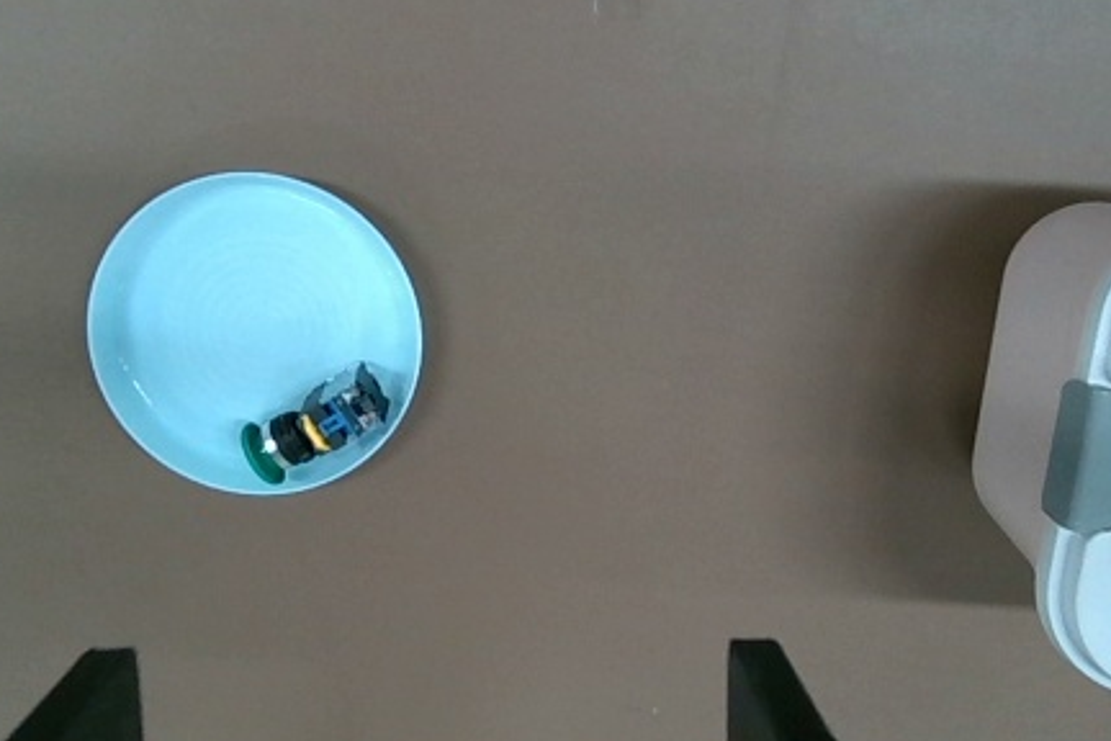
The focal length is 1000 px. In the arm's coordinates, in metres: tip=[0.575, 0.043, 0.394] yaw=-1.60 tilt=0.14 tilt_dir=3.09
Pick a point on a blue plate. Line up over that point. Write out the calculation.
Blue plate: at (199, 302)
Going straight down, the gripper lands at: (488, 232)
Offset right in the image ~ -0.166 m
Offset up in the image ~ -0.038 m
Image right, in the arm's axes = (cos(yaw), sin(yaw)) = (cos(-1.60), sin(-1.60)) = (-0.029, -1.000)
Image up, in the arm's axes = (-sin(yaw), cos(yaw)) = (1.000, -0.029)
Move = offset right * image right + offset up * image up = -0.166 * (-0.029, -1.000) + (-0.038) * (1.000, -0.029) = (-0.033, 0.167) m
New position = tip + move = (0.575, 0.043) + (-0.033, 0.167) = (0.542, 0.210) m
Distance to move = sqrt((-0.033)**2 + 0.167**2) = 0.170 m
Already lined up (within 0.02 m)? 0.170 >= 0.02, so no
